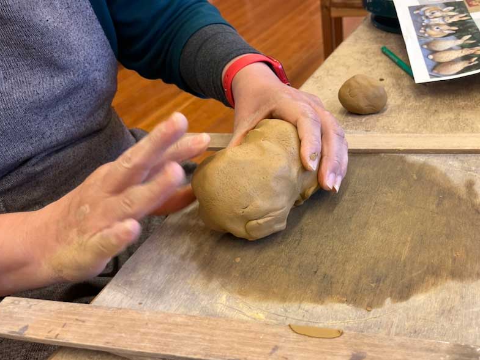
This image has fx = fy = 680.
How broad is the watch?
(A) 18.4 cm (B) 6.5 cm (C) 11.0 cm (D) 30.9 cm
B
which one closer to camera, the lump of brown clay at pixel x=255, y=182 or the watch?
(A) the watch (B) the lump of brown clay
B
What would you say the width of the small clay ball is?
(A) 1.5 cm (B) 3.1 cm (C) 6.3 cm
C
